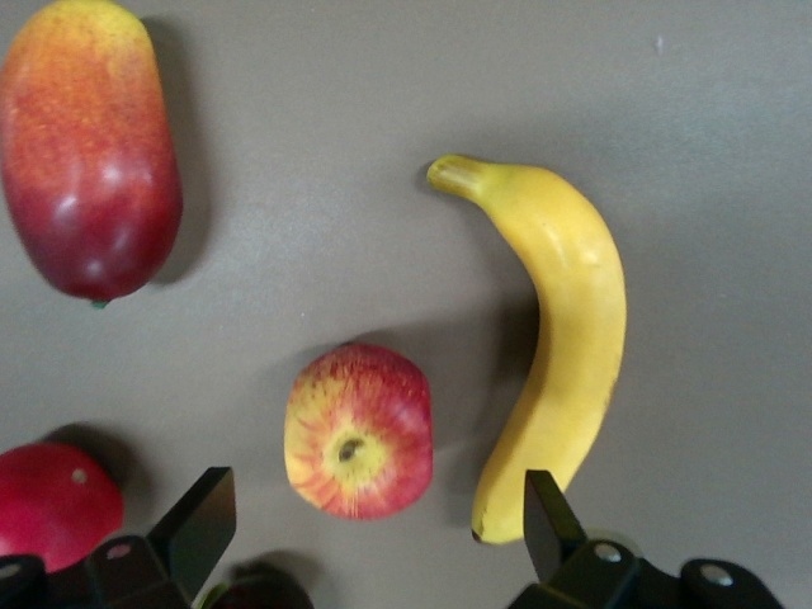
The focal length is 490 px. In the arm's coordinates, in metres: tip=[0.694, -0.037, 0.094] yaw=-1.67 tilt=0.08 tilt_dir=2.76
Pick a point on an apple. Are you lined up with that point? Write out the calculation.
Apple: at (359, 451)
Spot straight below the gripper: (386, 452)
Error right in the image ≈ -0.012 m
Error up in the image ≈ -0.002 m
Image right, in the arm's axes = (cos(yaw), sin(yaw)) = (cos(-1.67), sin(-1.67)) = (-0.099, -0.995)
Image up, in the arm's axes = (-sin(yaw), cos(yaw)) = (0.995, -0.099)
Move = error right × image right + error up × image up = -0.012 × (-0.099, -0.995) + (-0.002) × (0.995, -0.099) = (-0.001, 0.012) m
Goal = tip + move = (0.694, -0.037) + (-0.001, 0.012) = (0.693, -0.025) m
Length of the move = √((-0.001)² + 0.012²) = 0.012 m
Lined up (within 0.02 m)? 0.012 < 0.02, so yes
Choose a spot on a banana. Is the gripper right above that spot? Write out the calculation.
Banana: at (553, 229)
Spot straight below the gripper: (386, 452)
Error right in the image ≈ 0.071 m
Error up in the image ≈ 0.086 m
Image right, in the arm's axes = (cos(yaw), sin(yaw)) = (cos(-1.67), sin(-1.67)) = (-0.099, -0.995)
Image up, in the arm's axes = (-sin(yaw), cos(yaw)) = (0.995, -0.099)
Move = error right × image right + error up × image up = 0.071 × (-0.099, -0.995) + 0.086 × (0.995, -0.099) = (0.079, -0.079) m
Goal = tip + move = (0.694, -0.037) + (0.079, -0.079) = (0.773, -0.116) m
Length of the move = √(0.079² + (-0.079)²) = 0.112 m
Lined up (within 0.02 m)? 0.112 ≥ 0.02, so no
